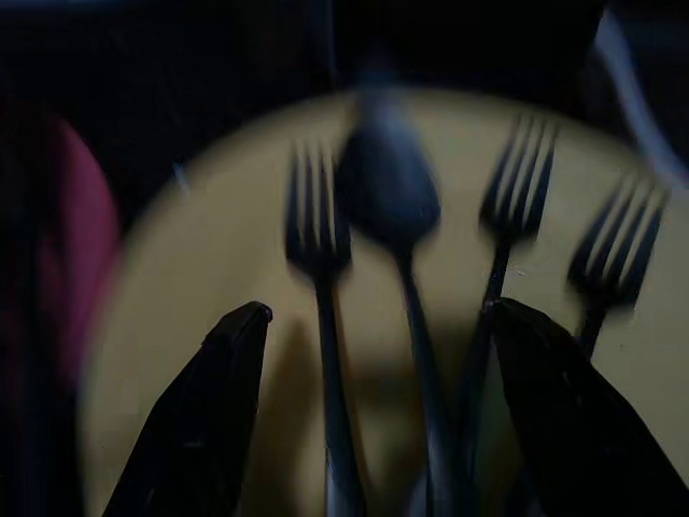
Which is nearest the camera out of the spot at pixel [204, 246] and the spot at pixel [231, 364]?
spot at pixel [231, 364]
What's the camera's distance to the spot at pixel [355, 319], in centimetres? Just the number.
13.9
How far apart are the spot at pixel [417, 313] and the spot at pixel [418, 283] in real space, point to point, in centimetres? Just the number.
1.4
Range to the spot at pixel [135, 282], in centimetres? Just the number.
13.6
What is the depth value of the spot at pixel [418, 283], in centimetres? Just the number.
14.9
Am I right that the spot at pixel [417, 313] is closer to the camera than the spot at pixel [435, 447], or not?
No
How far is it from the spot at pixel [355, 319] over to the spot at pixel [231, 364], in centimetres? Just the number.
6.2
